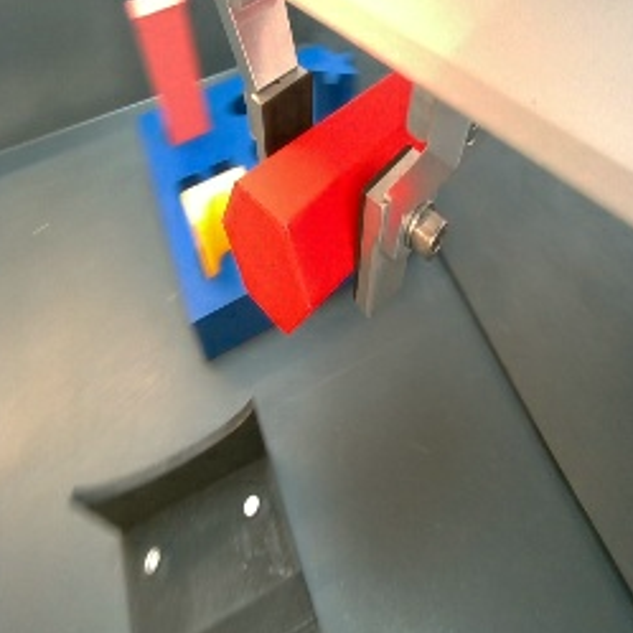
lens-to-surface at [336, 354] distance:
35.9 cm
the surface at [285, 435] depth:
32.9 cm
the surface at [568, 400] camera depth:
30.3 cm
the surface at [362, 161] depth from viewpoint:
12.2 cm
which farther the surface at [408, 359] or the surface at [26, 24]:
the surface at [26, 24]
